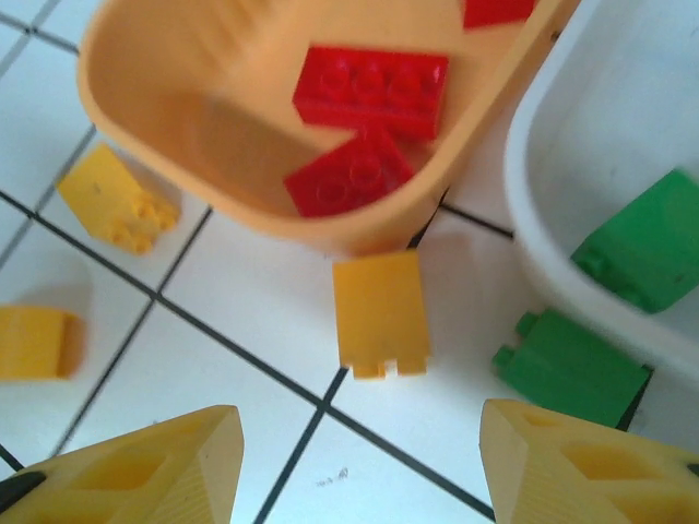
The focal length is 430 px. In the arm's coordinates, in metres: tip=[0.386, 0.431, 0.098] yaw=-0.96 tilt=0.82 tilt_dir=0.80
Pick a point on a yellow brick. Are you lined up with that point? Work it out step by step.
Yellow brick: pixel (379, 313)
Spot straight below the gripper: (400, 422)
Gap right in the picture ≈ -0.001 m
Gap up in the picture ≈ 0.036 m
Picture right, in the arm's axes = (cos(yaw), sin(yaw)) = (cos(-0.96), sin(-0.96)) = (0.574, -0.819)
Picture up, in the arm's axes = (-sin(yaw), cos(yaw)) = (0.819, 0.574)
Move = gap right * picture right + gap up * picture up = -0.001 * (0.574, -0.819) + 0.036 * (0.819, 0.574) = (0.029, 0.021) m
New position = tip + move = (0.386, 0.431) + (0.029, 0.021) = (0.415, 0.452) m
Length of the move = sqrt(0.029^2 + 0.021^2) = 0.036 m
Lined up (within 0.02 m)? 0.036 >= 0.02, so no
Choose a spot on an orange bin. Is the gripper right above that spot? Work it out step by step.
Orange bin: pixel (164, 120)
Spot straight below the gripper: (400, 422)
Gap right in the picture ≈ -0.103 m
Gap up in the picture ≈ 0.139 m
Picture right, in the arm's axes = (cos(yaw), sin(yaw)) = (cos(-0.96), sin(-0.96)) = (0.574, -0.819)
Picture up, in the arm's axes = (-sin(yaw), cos(yaw)) = (0.819, 0.574)
Move = gap right * picture right + gap up * picture up = -0.103 * (0.574, -0.819) + 0.139 * (0.819, 0.574) = (0.055, 0.164) m
New position = tip + move = (0.386, 0.431) + (0.055, 0.164) = (0.441, 0.595) m
Length of the move = sqrt(0.055^2 + 0.164^2) = 0.173 m
Lined up (within 0.02 m)? 0.173 >= 0.02, so no
